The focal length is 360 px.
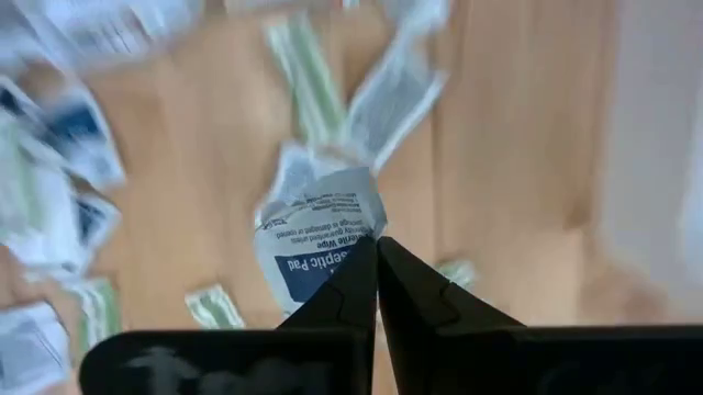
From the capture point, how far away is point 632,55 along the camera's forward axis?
0.606 ft

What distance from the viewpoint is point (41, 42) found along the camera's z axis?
15.1 cm

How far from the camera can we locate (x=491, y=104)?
18.6cm

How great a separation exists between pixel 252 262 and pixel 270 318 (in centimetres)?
3.6

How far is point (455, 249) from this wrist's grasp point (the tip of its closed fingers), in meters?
0.11

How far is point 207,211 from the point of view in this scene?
18.7 centimetres

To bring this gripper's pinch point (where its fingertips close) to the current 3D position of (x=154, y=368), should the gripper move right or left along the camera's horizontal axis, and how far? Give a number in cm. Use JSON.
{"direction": "left", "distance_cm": 3.0}

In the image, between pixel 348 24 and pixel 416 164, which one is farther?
pixel 416 164

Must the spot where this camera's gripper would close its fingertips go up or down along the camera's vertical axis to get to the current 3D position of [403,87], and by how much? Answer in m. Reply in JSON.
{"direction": "up", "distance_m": 0.074}

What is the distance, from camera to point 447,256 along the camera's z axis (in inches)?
8.12

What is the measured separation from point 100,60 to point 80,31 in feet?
0.04

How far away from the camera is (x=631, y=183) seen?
0.20m

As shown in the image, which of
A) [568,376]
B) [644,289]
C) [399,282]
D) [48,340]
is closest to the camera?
[568,376]

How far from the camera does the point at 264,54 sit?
171 millimetres

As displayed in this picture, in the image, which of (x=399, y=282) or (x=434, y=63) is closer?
(x=399, y=282)

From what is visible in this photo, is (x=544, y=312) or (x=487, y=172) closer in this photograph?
(x=487, y=172)

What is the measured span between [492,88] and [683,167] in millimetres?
126

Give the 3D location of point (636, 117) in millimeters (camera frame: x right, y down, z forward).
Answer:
(156, -44, 194)

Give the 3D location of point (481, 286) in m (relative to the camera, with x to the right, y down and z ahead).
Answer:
(0.078, 0.053, 0.213)

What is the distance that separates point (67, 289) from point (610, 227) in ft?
1.00

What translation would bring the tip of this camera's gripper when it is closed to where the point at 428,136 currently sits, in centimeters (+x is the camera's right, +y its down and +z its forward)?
(3.0, -5.1, 7.9)

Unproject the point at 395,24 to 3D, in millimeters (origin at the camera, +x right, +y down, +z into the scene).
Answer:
(22, -83, 172)

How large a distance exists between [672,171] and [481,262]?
0.12 meters

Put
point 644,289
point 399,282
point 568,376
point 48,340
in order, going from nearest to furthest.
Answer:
1. point 568,376
2. point 399,282
3. point 48,340
4. point 644,289

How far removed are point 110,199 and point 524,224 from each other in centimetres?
22.3

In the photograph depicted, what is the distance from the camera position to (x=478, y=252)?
0.21m

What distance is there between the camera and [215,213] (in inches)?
7.39
